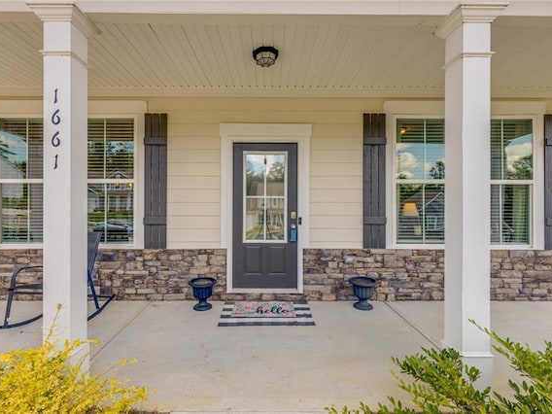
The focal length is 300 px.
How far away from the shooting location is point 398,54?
297cm

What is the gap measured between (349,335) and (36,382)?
2.34 m

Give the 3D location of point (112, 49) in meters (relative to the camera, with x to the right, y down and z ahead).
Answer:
(-1.53, -1.47, 2.80)

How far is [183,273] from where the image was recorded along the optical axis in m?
3.77

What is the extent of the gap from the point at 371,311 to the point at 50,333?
9.91 ft

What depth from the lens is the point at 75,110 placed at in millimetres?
1906

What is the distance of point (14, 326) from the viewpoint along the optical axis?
9.46 ft

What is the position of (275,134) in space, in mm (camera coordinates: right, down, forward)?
(-9, -901, 3797)

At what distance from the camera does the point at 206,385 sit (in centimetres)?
206

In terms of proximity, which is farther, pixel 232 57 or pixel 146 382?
pixel 232 57

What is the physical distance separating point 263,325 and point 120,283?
1.94m

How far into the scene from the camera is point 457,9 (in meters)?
1.97

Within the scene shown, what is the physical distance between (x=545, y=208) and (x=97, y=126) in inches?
225

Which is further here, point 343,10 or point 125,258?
point 125,258

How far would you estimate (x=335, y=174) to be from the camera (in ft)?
12.7

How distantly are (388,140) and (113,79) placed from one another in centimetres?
340

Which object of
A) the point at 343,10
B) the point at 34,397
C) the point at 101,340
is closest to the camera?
the point at 34,397

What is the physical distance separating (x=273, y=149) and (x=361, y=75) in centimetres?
130

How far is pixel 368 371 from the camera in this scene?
226cm

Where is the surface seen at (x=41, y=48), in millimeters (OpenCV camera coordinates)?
(-2201, -1488, 2784)

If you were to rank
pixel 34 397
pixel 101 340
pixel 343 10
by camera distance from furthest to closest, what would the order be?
pixel 101 340 → pixel 343 10 → pixel 34 397

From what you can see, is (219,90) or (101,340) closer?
(101,340)

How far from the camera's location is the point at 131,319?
124 inches
